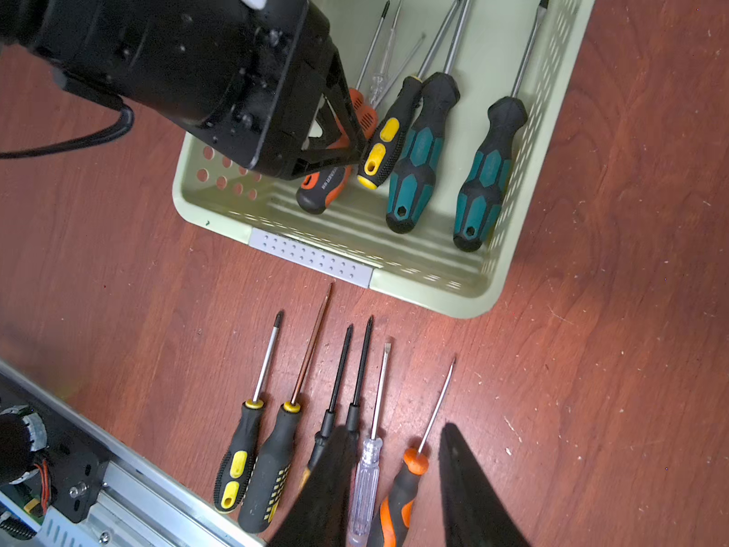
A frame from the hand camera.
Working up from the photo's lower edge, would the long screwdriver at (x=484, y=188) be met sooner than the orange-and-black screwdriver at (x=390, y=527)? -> No
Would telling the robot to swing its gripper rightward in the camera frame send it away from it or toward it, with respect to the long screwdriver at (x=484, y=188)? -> Toward it
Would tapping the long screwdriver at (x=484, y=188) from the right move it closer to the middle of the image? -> Yes
